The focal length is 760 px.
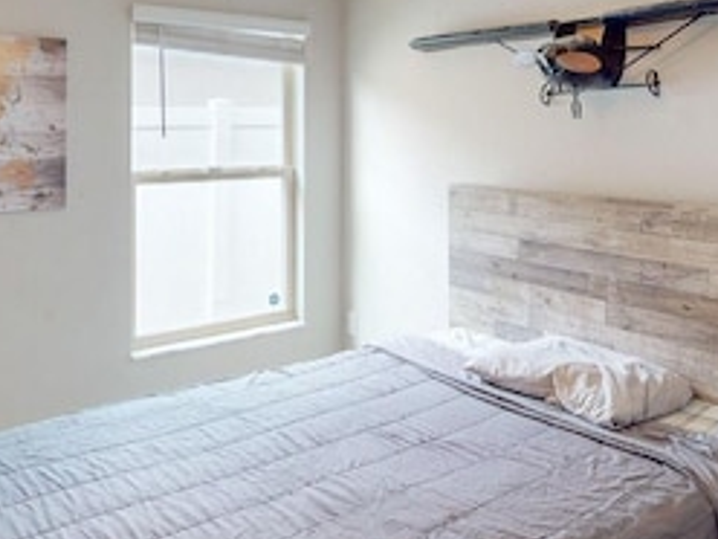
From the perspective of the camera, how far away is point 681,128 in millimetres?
2668

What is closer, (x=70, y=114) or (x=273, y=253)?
(x=70, y=114)

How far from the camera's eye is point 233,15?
3.45 meters

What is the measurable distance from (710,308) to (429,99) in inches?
62.3

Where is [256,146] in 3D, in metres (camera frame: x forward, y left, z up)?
(3.81, 0.54, 0.64)

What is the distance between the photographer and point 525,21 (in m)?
3.09

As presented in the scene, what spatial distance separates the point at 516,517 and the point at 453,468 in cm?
29

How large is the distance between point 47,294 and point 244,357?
3.43ft

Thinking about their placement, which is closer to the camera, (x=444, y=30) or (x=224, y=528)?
(x=224, y=528)

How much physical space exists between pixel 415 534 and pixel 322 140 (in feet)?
8.36

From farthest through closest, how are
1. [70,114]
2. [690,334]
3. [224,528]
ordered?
1. [70,114]
2. [690,334]
3. [224,528]

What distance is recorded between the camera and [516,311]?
313 centimetres

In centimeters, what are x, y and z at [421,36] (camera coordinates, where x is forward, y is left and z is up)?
(353, -29, 112)

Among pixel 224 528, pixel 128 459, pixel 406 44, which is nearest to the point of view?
pixel 224 528

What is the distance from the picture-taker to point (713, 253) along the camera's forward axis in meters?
2.51

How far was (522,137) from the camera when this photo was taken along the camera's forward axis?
3.16 metres

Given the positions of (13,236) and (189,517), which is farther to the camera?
(13,236)

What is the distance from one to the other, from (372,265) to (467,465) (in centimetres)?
194

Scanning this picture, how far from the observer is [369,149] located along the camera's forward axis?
3889 mm

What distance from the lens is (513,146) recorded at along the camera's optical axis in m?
3.20

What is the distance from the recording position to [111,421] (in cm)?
231

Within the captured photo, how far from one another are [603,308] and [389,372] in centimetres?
81

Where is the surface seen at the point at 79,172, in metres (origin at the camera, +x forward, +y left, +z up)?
(3.13, 1.20, 0.42)
